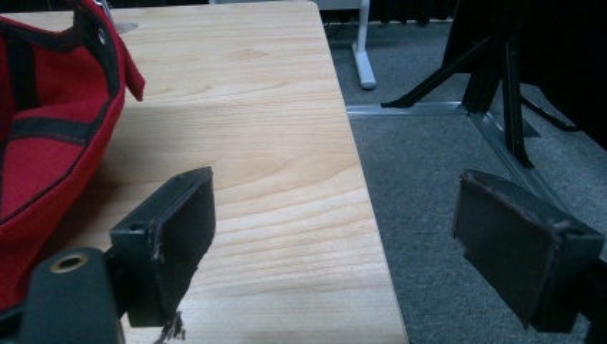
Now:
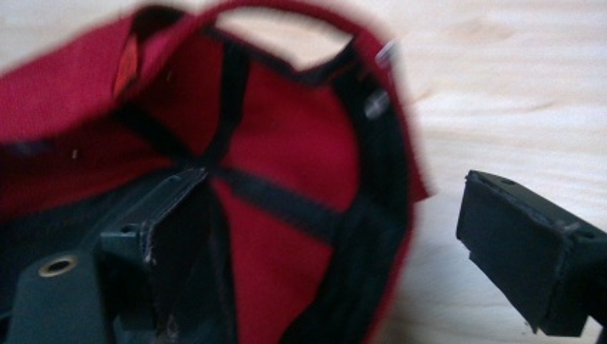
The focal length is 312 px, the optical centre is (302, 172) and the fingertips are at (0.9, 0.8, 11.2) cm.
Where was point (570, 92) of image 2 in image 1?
[299, 76]
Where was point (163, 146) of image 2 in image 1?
out of view
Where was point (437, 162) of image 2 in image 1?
[206, 120]
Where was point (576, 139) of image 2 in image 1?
[299, 97]
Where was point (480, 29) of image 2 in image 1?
[248, 53]
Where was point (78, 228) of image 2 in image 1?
out of view
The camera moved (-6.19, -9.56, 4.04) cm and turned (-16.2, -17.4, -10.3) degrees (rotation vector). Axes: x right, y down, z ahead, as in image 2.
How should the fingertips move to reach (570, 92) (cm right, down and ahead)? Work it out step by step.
In image 1: (299, 76)
Lens distortion: small
With the camera's turn undone = (299, 76) rotated by (16.2, 17.4, 10.3) degrees = (434, -32)
Disparity in x = 434 - 570 = -136 px
Pixels from centre = 434 - 302 = 132 px
Depth = (focal length * move right - pixels from centre * move ahead) / disparity = (312 * (-6.19) - 132 * 4.04) / (-136) = (-1931.28 - 533.28) / (-136) = -2464.56 / (-136) = 18.1 cm
Right of the camera ~ 15.8 cm
Down from the camera ~ -4.7 cm
From the fingertips = (right, down, depth) - fingertips = (15.8, -4.7, 18.1) - (0.9, 0.8, 11.2) = (14.9, -5.5, 6.9) cm
Between the fingers? no
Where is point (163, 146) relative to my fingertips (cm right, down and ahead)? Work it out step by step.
In image 1: out of view, so can't triangulate
Depth by eye ~ 18.7 cm
Right of the camera = (x - centre x) * depth / focal length = (163 - 302) * 18.7 / 312 = -8.3 cm
Down from the camera = (y - centre y) * depth / focal length = (146 - 172) * 18.7 / 312 = -1.6 cm
From the fingertips = (right, down, depth) - fingertips = (-8.3, -1.6, 18.7) - (0.9, 0.8, 11.2) = (-9.2, -2.4, 7.5) cm
Between the fingers? no
